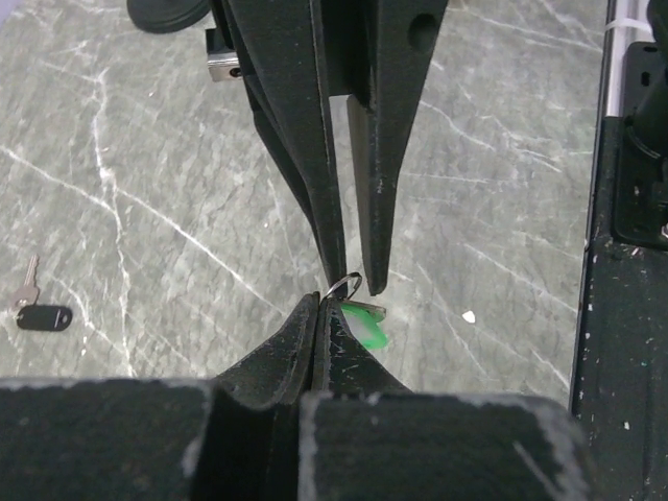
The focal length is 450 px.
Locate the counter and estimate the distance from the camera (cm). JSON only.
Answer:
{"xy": [160, 209], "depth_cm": 41.3}

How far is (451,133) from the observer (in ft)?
1.303

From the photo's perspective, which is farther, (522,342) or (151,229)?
(151,229)

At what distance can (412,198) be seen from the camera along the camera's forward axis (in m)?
0.375

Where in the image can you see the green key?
(365, 326)

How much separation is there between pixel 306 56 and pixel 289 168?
56mm

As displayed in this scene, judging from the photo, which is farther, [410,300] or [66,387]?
[410,300]

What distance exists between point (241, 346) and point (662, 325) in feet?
0.979

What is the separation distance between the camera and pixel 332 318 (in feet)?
0.393

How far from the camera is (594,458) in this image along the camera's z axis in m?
0.275

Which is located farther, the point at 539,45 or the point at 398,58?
the point at 539,45

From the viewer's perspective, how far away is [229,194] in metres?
0.407

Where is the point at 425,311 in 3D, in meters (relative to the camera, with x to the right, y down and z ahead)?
(0.068, 0.045, 0.333)

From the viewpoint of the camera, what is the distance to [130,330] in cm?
36.6

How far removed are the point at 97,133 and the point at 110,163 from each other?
0.155ft

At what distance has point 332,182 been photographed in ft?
0.430

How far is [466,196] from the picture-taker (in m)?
0.368

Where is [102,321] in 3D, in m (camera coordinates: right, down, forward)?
(-0.191, 0.059, 0.373)
